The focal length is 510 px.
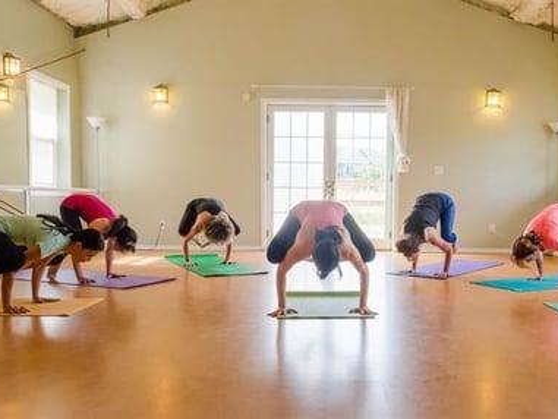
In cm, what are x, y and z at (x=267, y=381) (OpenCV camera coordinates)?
(-5, 75, 222)

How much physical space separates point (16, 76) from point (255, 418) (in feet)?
19.4

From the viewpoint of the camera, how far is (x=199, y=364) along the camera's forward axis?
8.11 feet

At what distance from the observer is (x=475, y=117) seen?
728 cm

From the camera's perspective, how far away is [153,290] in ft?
14.6

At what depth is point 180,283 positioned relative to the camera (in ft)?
15.7

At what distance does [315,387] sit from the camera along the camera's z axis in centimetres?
213

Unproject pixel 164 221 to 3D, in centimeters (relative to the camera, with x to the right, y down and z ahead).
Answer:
(-170, 19, 779)

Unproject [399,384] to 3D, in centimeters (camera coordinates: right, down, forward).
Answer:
(52, 76, 215)

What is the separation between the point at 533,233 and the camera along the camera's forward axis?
4472 mm

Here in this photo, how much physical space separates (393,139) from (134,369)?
5.80 meters

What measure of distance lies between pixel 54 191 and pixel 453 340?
5.34 m

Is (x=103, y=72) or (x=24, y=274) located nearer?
(x=24, y=274)

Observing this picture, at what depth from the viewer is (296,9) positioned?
293 inches

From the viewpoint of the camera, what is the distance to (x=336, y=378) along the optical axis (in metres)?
2.22

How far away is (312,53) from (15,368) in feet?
19.9

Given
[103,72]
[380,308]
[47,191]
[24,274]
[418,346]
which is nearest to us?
[418,346]

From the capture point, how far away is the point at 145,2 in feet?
24.4

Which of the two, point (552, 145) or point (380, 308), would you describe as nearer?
point (380, 308)

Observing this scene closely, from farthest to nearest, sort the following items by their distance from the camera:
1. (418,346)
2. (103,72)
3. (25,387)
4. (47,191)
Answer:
(103,72) → (47,191) → (418,346) → (25,387)

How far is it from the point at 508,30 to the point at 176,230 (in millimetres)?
5766

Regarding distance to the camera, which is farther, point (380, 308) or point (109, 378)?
point (380, 308)

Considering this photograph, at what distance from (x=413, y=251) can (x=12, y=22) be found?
5.42 metres
